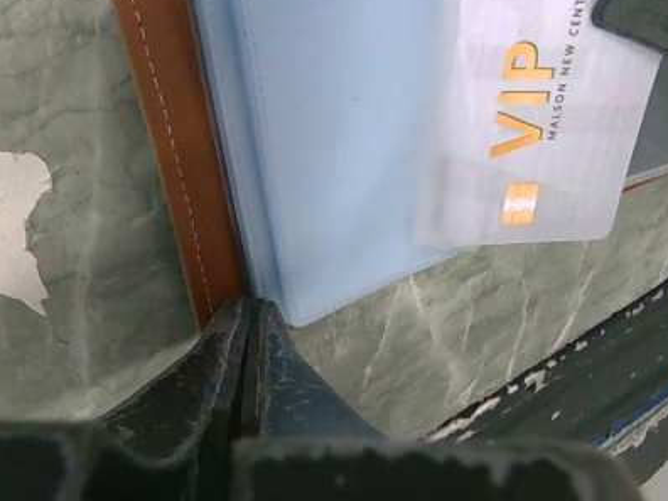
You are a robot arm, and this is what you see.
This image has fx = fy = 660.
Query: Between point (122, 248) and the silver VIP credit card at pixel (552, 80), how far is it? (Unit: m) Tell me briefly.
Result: 0.102 m or so.
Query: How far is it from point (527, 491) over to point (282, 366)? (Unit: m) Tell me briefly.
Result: ~0.071 m
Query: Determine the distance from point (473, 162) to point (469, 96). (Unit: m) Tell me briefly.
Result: Around 0.016 m, point to point.
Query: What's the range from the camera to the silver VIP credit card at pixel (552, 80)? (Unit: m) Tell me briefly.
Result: It's 0.152 m away.
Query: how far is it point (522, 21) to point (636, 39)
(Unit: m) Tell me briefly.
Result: 0.025 m
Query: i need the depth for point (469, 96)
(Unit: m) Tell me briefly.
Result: Around 0.147 m.
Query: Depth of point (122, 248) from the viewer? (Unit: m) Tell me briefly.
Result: Looks like 0.132 m.
